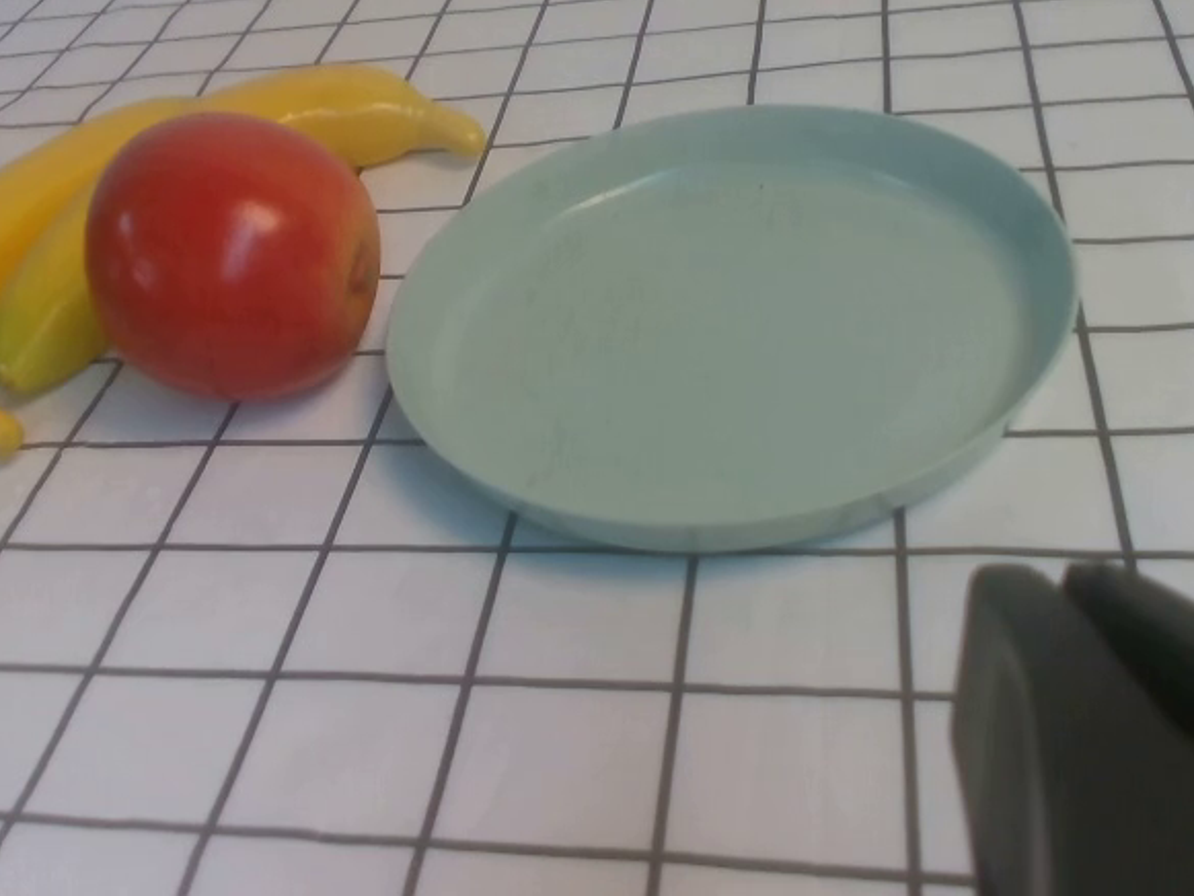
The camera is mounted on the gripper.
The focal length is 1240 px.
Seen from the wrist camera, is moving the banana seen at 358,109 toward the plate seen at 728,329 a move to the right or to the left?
Right
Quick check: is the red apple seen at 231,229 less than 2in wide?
No
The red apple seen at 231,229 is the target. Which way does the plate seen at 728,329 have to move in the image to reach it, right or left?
Left
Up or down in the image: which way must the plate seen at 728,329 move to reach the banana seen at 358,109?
Up
